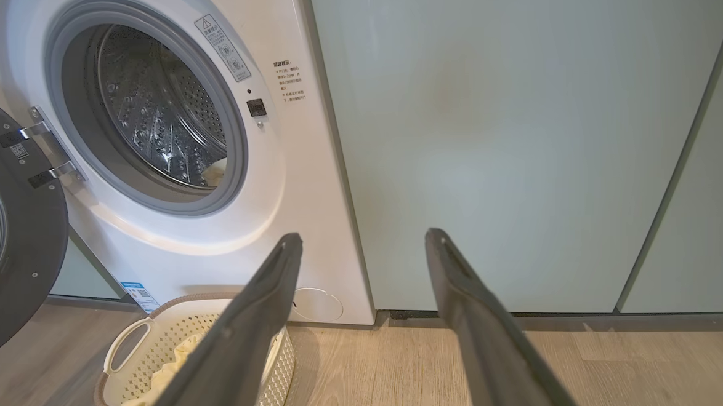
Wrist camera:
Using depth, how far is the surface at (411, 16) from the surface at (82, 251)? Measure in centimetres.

80.6 cm.

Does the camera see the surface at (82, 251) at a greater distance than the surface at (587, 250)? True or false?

True.

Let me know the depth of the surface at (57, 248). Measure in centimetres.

50.5 cm.

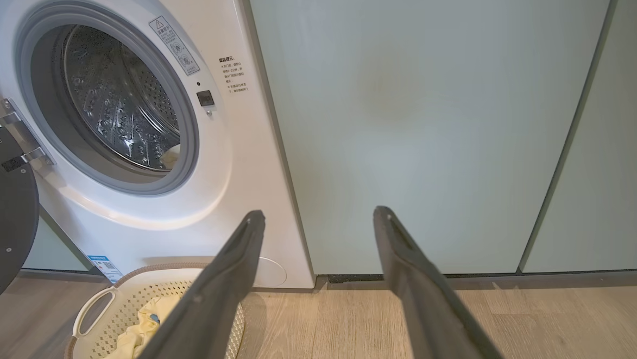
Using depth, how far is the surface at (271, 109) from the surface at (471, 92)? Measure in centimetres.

28.1 cm.

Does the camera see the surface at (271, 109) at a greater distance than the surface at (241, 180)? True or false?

False.

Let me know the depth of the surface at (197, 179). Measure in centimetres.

50.1 cm.

